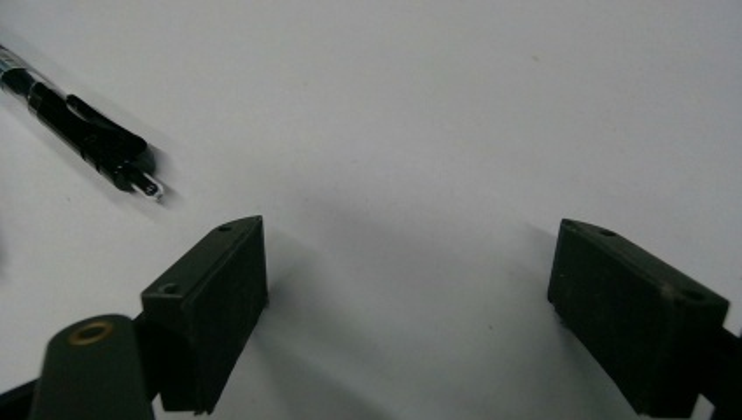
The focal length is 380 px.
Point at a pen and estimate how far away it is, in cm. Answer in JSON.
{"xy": [112, 149], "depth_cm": 11.4}
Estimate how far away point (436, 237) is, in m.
0.111
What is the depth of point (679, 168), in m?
0.122
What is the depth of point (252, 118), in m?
0.134
